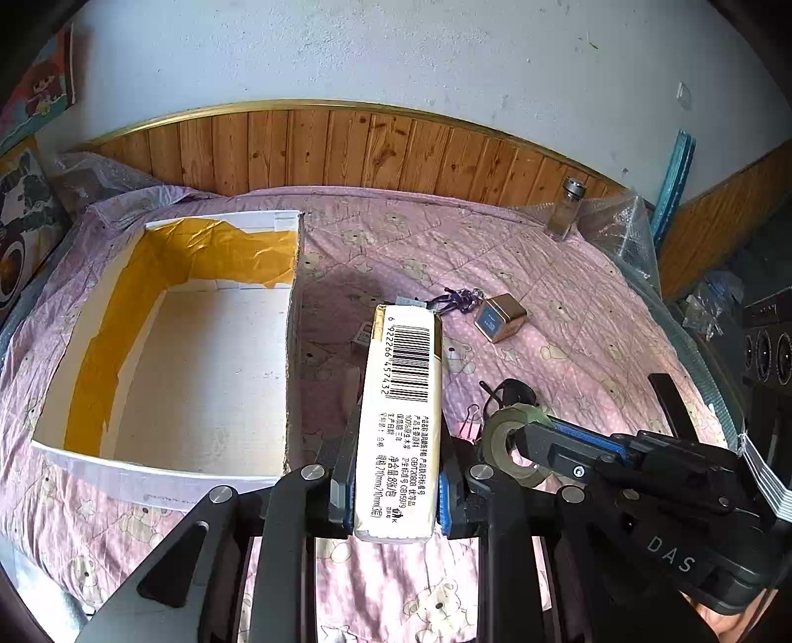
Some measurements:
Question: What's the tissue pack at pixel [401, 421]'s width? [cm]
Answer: 2.4 centimeters.

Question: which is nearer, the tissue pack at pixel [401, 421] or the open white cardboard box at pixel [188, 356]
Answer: The tissue pack.

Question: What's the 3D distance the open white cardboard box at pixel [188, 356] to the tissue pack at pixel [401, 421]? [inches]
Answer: 13.0 inches.

